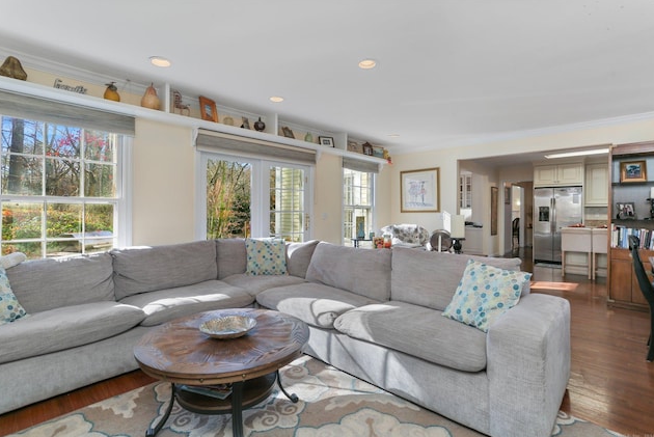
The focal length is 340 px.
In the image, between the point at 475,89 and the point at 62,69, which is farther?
the point at 475,89

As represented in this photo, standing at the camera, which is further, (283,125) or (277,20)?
(283,125)

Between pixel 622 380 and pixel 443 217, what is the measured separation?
11.1ft

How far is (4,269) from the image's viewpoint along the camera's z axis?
7.72ft

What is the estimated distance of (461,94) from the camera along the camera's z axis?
3627 mm

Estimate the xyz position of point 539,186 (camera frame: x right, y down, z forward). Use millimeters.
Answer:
(4673, -708, 7410)

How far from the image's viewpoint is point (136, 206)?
344 cm

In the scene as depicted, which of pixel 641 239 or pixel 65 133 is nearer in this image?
pixel 65 133

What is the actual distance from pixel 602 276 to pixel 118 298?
296 inches

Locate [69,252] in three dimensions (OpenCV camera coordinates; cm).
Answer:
(-238, 32, 308)

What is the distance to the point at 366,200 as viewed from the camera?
6435mm

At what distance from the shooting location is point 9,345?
6.27 ft

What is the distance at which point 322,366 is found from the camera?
8.28ft

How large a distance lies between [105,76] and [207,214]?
1719mm

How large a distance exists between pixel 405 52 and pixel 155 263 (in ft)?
9.32

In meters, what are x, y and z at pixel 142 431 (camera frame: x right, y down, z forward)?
(-1.00, 1.15, 1.80)

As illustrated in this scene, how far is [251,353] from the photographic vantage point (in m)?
1.65

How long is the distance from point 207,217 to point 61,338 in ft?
7.11

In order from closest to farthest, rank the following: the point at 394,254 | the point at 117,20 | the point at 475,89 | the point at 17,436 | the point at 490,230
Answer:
1. the point at 17,436
2. the point at 117,20
3. the point at 394,254
4. the point at 475,89
5. the point at 490,230

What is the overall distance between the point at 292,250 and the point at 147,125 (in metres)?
2.03

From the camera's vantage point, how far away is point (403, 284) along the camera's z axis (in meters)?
2.73

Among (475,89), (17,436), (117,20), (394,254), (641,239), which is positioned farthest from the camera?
(641,239)

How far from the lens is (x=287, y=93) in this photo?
366 cm
